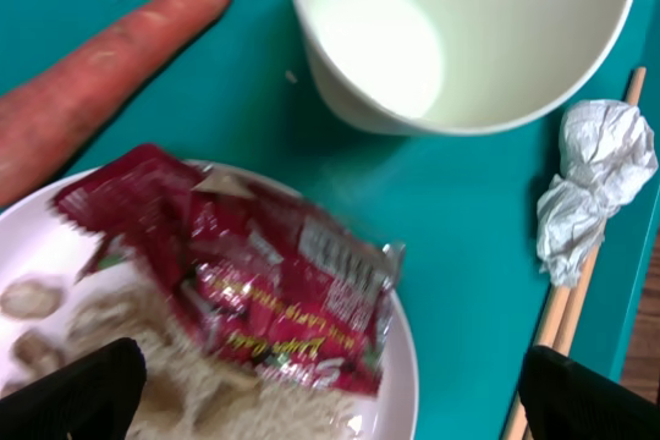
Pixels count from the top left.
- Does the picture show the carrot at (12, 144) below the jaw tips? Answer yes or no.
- No.
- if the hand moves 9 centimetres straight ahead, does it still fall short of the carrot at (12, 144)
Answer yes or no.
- No.
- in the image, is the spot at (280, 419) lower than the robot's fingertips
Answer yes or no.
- Yes.
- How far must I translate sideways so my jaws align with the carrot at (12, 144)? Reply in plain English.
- To line the gripper up with the carrot at (12, 144), it needs to move 10.5 centimetres to the left.
